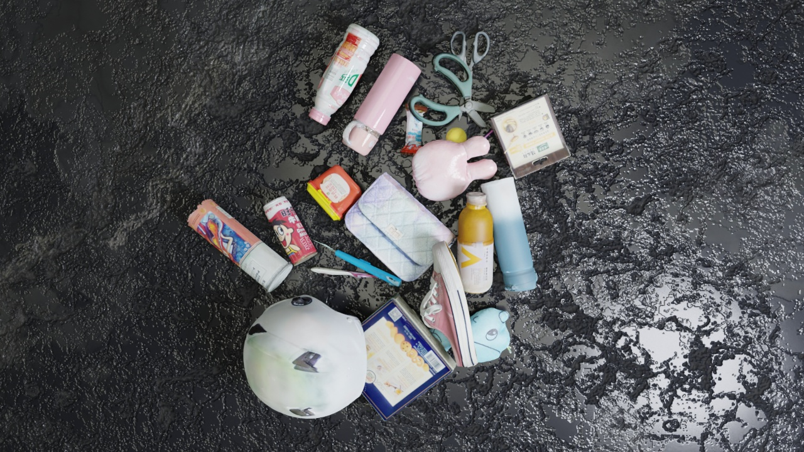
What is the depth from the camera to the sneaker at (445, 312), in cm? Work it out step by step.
Edges: (436, 243), (459, 367)
Real size across the line of sight ≈ 23.0 cm
Size in the image = √((459 − 436)² + (367 − 243)²) = 126 px
Focal length ≈ 580 px
Depth = focal length × real size / size in the image = 580 × 23.0 / 126 = 105.9 cm
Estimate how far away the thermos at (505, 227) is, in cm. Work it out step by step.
Edges: (496, 179), (523, 291)
Real size across the line of sight ≈ 21.9 cm
Size in the image = √((523 − 496)² + (291 − 179)²) = 115 px
Depth = focal length × real size / size in the image = 580 × 21.9 / 115 = 110.5 cm
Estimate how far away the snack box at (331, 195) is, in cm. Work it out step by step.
Edges: (308, 181), (342, 218)
Real size across the line of sight ≈ 9.7 cm
Size in the image = √((342 − 308)² + (218 − 181)²) = 50 px
Depth = focal length × real size / size in the image = 580 × 9.7 / 50 = 112.5 cm
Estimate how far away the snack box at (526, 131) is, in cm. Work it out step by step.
Edges: (517, 106), (544, 167)
Real size across the line of sight ≈ 12.7 cm
Size in the image = √((544 − 517)² + (167 − 106)²) = 67 px
Depth = focal length × real size / size in the image = 580 × 12.7 / 67 = 109.9 cm
